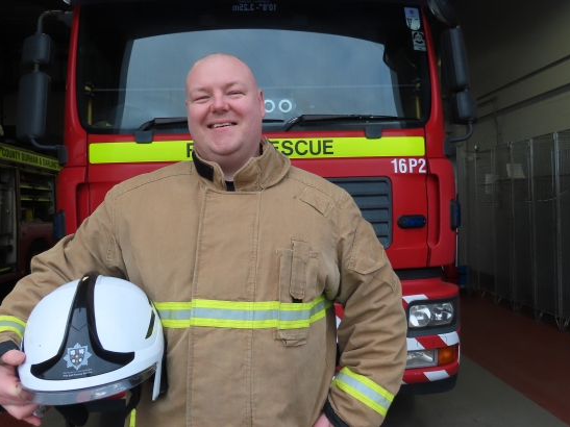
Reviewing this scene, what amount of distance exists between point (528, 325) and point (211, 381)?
20.2 feet

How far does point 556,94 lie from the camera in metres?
7.33

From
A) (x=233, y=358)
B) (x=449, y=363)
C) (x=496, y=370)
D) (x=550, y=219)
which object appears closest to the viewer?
(x=233, y=358)

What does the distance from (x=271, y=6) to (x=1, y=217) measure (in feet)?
23.2

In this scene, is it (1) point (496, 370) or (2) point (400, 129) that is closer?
(2) point (400, 129)

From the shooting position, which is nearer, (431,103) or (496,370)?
(431,103)

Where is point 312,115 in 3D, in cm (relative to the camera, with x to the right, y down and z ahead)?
(15, -55, 317)

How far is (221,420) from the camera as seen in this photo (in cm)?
136

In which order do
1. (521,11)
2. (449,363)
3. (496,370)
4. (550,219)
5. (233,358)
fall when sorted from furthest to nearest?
1. (521,11)
2. (550,219)
3. (496,370)
4. (449,363)
5. (233,358)

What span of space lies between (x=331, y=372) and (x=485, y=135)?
28.4 feet

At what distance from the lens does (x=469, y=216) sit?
8745 millimetres

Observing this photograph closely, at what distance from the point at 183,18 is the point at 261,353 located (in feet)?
7.91

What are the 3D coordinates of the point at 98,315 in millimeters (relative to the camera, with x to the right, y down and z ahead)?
(-440, 240, 1340)

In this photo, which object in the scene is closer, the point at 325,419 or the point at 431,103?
the point at 325,419

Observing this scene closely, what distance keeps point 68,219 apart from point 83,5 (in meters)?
1.24

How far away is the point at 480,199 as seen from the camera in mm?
8285

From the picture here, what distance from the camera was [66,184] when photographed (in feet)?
9.98

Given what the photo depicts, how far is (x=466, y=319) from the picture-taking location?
278 inches

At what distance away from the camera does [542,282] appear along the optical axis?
6.84m

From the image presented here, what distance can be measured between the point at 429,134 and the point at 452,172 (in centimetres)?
25

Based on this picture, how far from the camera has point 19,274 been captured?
8.96 m

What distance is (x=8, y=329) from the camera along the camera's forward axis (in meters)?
1.37

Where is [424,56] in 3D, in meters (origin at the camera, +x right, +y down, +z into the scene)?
(0.82, -0.92, 3.37)
